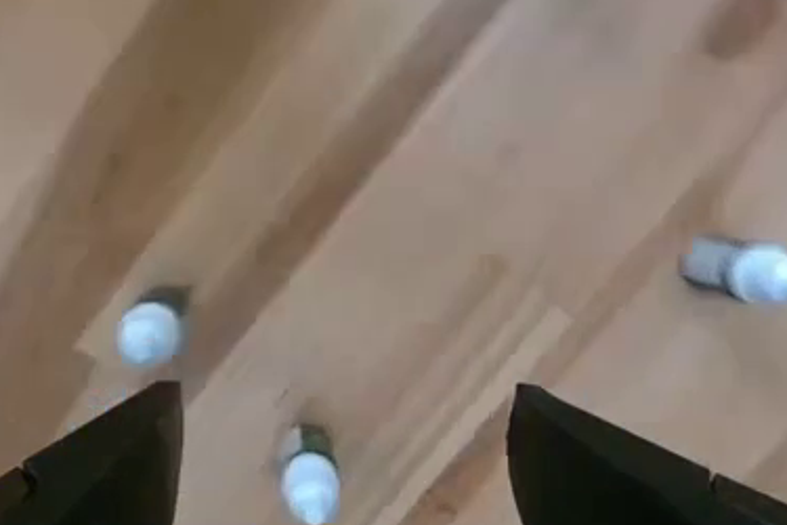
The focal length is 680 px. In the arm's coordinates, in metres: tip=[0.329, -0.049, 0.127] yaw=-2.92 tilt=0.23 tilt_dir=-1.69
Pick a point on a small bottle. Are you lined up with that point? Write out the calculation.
Small bottle: at (758, 274)
Going straight down, the gripper lands at: (295, 308)
Offset right in the picture ≈ 0.136 m
Offset up in the picture ≈ 0.015 m
Picture right, in the arm's axes = (cos(yaw), sin(yaw)) = (cos(-2.92), sin(-2.92)) = (-0.976, -0.220)
Picture up, in the arm's axes = (-sin(yaw), cos(yaw)) = (0.220, -0.976)
Move = offset right × picture right + offset up × picture up = 0.136 × (-0.976, -0.220) + 0.015 × (0.220, -0.976) = (-0.129, -0.045) m
New position = tip + move = (0.329, -0.049) + (-0.129, -0.045) = (0.200, -0.094) m
Distance to move = √((-0.129)² + (-0.045)²) = 0.137 m
Lined up (within 0.02 m)? 0.137 ≥ 0.02, so no
